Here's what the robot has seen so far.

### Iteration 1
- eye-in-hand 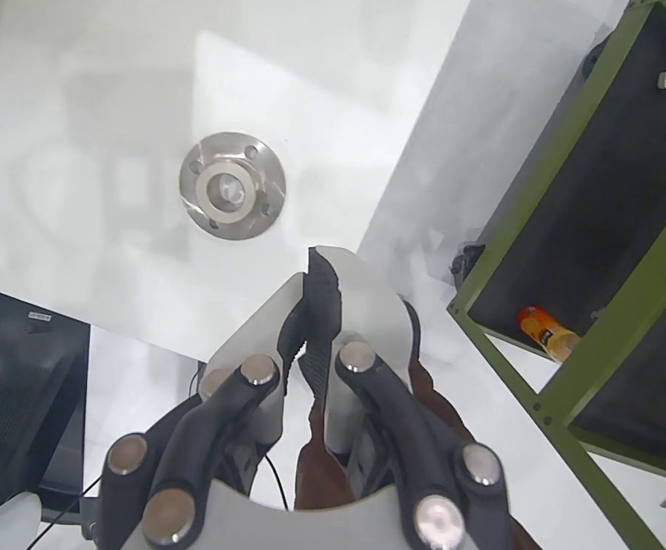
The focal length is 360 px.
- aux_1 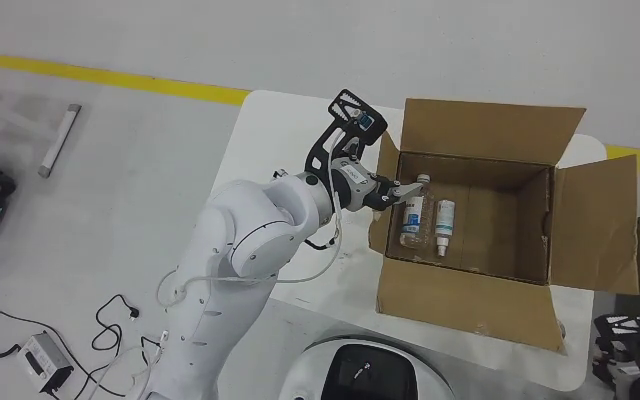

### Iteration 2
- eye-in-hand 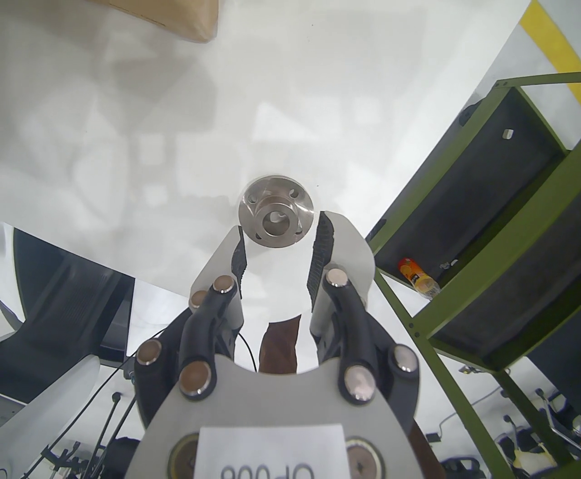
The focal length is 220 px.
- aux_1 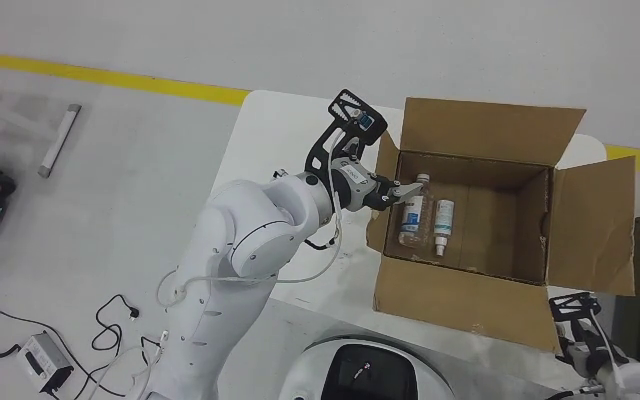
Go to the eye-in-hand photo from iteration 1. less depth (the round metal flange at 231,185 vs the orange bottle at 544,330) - The round metal flange.
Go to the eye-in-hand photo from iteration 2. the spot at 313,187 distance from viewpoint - 16 centimetres.
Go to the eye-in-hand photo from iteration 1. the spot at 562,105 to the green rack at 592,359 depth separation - 31 centimetres.
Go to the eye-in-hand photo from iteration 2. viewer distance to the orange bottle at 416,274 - 71 centimetres.
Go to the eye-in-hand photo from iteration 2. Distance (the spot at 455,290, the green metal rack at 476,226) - 46 centimetres.
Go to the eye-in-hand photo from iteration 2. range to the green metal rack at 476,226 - 72 centimetres.
